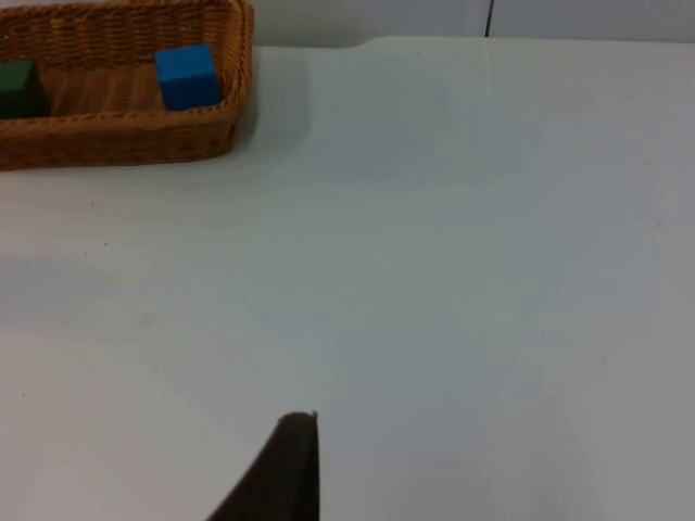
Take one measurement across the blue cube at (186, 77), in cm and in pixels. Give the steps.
Actual span: about 4.8 cm
Endpoints: (158, 83), (214, 73)
Span in the image = sqrt((214 - 158)^2 + (83 - 73)^2) = 57 px
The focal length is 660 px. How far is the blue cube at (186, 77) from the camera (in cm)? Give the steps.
Depth = focal length * actual span / span in the image = 660 * 4.8 / 57 = 55.6 cm
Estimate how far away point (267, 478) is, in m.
0.092
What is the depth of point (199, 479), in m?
0.407
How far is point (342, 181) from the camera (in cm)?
58.0
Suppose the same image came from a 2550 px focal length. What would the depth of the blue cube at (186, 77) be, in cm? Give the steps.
Depth = focal length * actual span / span in the image = 2550 * 4.8 / 57 = 214.7 cm
